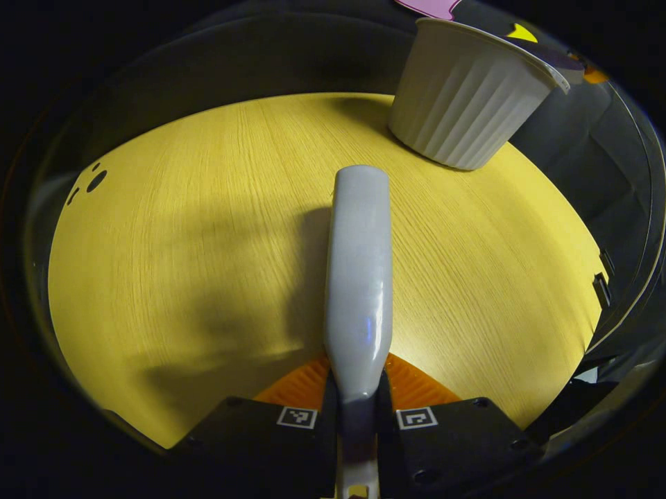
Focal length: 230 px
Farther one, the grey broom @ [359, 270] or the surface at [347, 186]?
The surface at [347, 186], by depth.

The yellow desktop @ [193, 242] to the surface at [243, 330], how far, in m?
Looks like 0.089 m.

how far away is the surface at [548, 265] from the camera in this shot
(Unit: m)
That's 0.174 m.

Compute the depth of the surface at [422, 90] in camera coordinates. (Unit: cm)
It's 16.0 cm away.

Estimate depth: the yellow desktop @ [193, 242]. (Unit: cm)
Depth: 15.5 cm.

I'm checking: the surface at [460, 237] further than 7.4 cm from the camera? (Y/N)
Y

